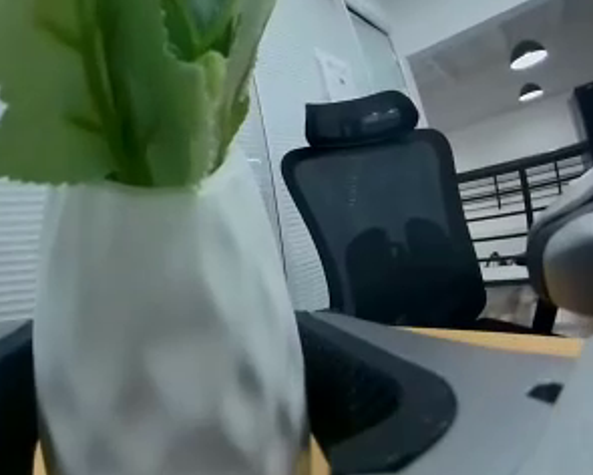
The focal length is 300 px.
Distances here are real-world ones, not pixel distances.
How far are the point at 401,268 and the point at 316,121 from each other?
1.468 ft

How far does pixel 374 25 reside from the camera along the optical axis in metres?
2.234

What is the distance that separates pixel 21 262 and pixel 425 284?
3.180 ft

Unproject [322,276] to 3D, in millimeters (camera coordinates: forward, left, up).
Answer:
(1260, -102, -151)

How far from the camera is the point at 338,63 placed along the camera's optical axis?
5.191ft

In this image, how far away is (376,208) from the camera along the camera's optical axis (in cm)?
85.6

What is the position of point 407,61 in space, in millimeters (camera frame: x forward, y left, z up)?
(2627, -1115, 1509)

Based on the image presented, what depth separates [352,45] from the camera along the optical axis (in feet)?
5.851

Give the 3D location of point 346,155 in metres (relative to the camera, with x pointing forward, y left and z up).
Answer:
(0.871, -0.147, 0.220)

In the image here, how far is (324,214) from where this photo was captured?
0.838 m

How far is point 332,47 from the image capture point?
5.165ft

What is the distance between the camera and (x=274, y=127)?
3.639ft

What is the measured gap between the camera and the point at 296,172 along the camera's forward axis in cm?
84.2

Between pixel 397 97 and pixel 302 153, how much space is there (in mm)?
338

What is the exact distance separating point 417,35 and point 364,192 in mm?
2502

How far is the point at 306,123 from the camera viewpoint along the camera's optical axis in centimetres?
83.6
